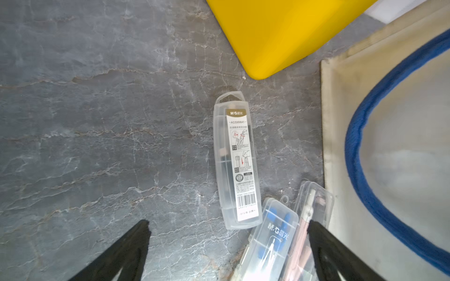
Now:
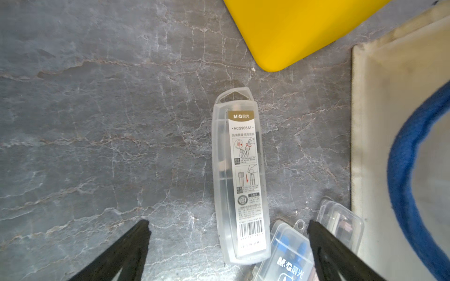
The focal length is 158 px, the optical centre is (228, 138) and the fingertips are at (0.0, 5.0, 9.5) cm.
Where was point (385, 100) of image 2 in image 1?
[345, 101]
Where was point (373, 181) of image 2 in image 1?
[340, 165]
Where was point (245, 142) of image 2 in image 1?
[240, 133]
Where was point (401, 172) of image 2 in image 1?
[352, 150]
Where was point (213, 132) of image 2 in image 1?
[214, 126]
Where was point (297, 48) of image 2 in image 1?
[279, 60]
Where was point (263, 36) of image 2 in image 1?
[252, 50]
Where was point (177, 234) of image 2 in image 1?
[186, 208]
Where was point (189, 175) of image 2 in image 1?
[195, 161]
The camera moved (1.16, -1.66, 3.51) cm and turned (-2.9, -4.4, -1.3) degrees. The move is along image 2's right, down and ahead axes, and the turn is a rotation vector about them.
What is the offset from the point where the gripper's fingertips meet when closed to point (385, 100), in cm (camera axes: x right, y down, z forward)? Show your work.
In image 1: (345, 101)
Lens distortion: small, but non-square pixels can throw off triangulation
Depth: about 16.5 cm
Right of the camera: about 16.5 cm
Down from the camera: about -3.8 cm
Offset = (right, down, depth) - fingertips = (16.5, -3.8, 16.5) - (0.0, 5.0, 9.5) = (16.5, -8.8, 7.0) cm
If I closed now, would that point be between the fingertips? no
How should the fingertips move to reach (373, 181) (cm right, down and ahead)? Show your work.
In image 1: (340, 165)
Lens distortion: small
Without the rotation = (340, 165) rotated by (2.9, 4.4, 1.3) degrees = (358, 161)
Shift in y = 161 - 181 = -20 px
Pixels from centre = 161 - 138 = 23 px
Depth = (focal length * move down - pixels from centre * move ahead) / shift = (158 * (-1.66) - 23 * 3.51) / (-20) = (-262.28 - 80.73) / (-20) = -343.01 / (-20) = 17.2 cm
Right of the camera: about 15.8 cm
Down from the camera: about 4.3 cm
Offset = (right, down, depth) - fingertips = (15.8, 4.3, 17.2) - (0.0, 5.0, 9.5) = (15.8, -0.7, 7.7) cm
If I closed now, would that point be between the fingertips? no
